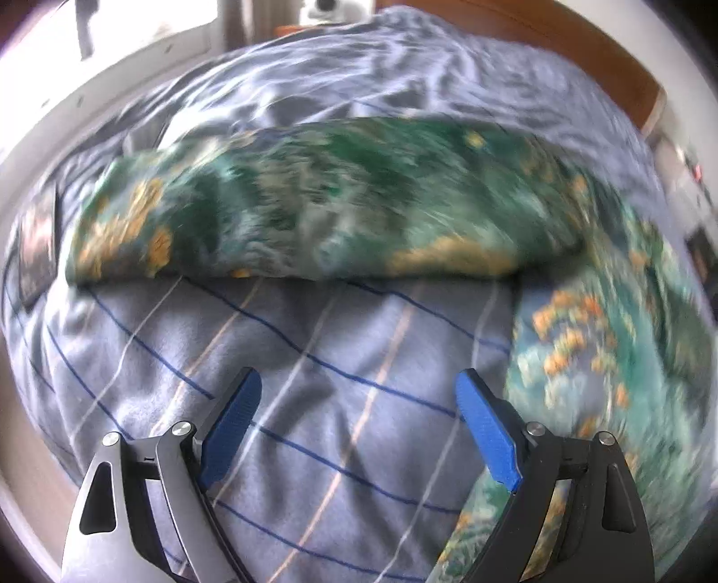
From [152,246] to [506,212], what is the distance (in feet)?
0.789

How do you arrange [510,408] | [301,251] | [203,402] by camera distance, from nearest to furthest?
[510,408] → [203,402] → [301,251]

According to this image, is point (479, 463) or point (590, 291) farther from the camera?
point (590, 291)

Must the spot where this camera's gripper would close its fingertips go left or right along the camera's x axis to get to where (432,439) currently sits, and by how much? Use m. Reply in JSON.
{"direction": "right", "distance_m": 0.041}

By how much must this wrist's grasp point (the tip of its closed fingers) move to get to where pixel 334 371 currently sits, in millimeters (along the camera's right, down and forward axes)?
(-12, 5, 15)

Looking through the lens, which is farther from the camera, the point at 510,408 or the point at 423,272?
the point at 423,272

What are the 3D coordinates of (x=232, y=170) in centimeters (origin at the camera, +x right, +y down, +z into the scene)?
(-7.9, -8.0, 14.9)

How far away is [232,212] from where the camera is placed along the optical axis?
5.78 inches

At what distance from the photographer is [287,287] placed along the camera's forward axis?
0.161 m

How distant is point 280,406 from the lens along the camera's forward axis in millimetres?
131

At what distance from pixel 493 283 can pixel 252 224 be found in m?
0.164

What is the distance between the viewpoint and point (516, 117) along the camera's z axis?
14.47 inches

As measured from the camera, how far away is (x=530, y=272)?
0.176 metres

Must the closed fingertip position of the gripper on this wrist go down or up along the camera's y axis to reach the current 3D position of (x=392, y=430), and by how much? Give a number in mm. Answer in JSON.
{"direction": "down", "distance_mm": 34}

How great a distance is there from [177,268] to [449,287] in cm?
17.6

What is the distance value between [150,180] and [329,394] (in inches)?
7.71

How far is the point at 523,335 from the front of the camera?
158 mm

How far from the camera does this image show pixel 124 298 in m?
0.139

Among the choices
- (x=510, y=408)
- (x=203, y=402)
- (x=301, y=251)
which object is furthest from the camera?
(x=301, y=251)

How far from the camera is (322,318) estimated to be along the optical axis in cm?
15.7

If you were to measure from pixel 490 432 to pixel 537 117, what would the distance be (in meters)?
0.668

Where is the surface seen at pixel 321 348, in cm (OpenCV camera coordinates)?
(-2.0, 2.9, 15.0)

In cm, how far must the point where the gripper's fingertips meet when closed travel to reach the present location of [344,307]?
4.3

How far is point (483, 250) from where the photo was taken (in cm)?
15.8

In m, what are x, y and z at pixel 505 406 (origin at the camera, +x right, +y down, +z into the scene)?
(0.051, 0.038, 0.079)

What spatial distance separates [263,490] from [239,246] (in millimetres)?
135
